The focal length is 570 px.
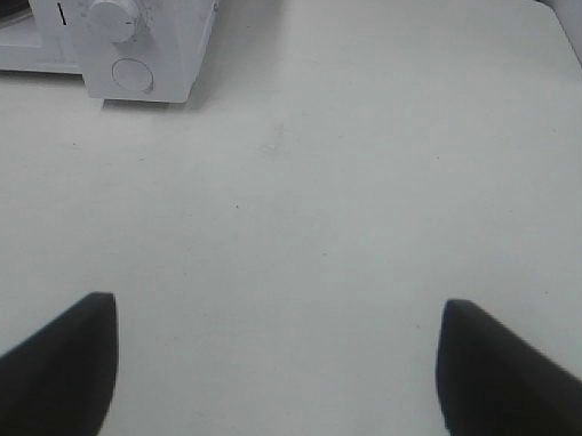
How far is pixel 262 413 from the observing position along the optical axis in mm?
362

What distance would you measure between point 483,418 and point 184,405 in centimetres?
28.8

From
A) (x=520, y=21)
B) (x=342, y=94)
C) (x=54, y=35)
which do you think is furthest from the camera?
(x=520, y=21)

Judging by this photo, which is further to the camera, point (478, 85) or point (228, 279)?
point (478, 85)

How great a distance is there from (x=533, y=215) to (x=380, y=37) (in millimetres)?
269

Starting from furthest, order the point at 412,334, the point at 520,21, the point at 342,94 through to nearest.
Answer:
the point at 520,21 → the point at 342,94 → the point at 412,334

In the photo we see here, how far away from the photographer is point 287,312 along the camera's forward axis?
1.332ft

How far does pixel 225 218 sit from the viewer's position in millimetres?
458

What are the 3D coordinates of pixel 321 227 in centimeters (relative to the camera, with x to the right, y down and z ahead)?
(2.4, 0.8, 45.4)

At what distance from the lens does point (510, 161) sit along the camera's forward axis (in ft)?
1.66

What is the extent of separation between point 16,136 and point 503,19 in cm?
53.1

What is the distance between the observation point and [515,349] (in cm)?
10.2

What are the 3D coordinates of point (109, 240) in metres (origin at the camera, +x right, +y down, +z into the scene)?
(-0.140, 0.017, 0.442)

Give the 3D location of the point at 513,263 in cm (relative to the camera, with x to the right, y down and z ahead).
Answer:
(16.8, 3.4, 43.7)

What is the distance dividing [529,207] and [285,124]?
222 millimetres

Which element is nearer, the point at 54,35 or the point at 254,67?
the point at 54,35

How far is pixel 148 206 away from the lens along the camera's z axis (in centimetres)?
46.5

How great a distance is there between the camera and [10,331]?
39.3 centimetres

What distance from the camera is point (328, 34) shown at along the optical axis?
62.4cm

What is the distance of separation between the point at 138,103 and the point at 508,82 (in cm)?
36.8

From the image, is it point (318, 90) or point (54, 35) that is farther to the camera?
point (318, 90)

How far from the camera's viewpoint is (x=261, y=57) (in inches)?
23.37

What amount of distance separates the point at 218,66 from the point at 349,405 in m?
0.37
